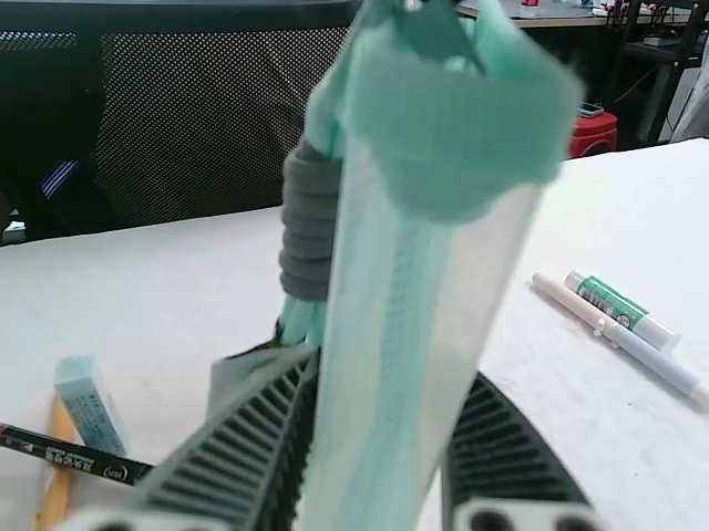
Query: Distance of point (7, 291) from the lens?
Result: Estimated at 381mm.
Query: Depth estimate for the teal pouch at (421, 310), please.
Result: I'd estimate 94mm.
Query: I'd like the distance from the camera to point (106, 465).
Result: About 239mm.
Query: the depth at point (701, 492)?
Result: Looks like 221mm.
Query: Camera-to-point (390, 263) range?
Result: Close to 90mm.
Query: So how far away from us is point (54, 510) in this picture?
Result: Approximately 232mm.
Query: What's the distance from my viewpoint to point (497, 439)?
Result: That's 100mm.
